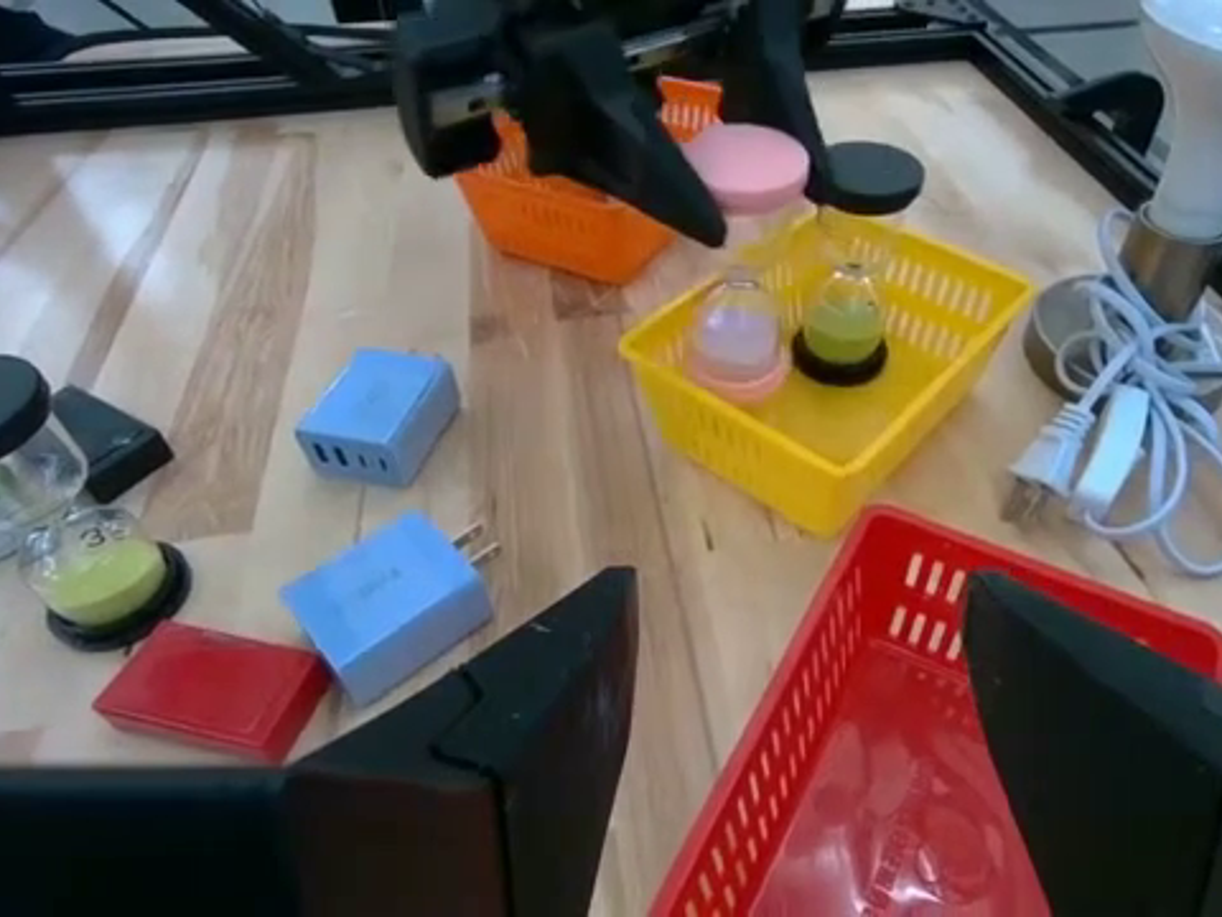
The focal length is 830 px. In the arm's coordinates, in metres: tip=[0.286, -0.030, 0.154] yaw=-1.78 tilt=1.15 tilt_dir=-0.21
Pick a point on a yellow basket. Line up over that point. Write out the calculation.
Yellow basket: pixel (943, 322)
Going straight down, the gripper lands: below the image
Gap right in the image ≈ 0.091 m
Gap up in the image ≈ 0.251 m
Image right, in the arm's axes = (cos(yaw), sin(yaw)) = (cos(-1.78), sin(-1.78)) = (-0.208, -0.978)
Image up, in the arm's axes = (-sin(yaw), cos(yaw)) = (0.978, -0.208)
Move = gap right × image right + gap up × image up = 0.091 × (-0.208, -0.978) + 0.251 × (0.978, -0.208) = (0.227, -0.141) m
New position = tip + move = (0.286, -0.030) + (0.227, -0.141) = (0.513, -0.171) m
Length of the move = √(0.227² + (-0.141)²) = 0.267 m
Lined up before moving (within 0.02 m)? 0.267 ≥ 0.02, so no
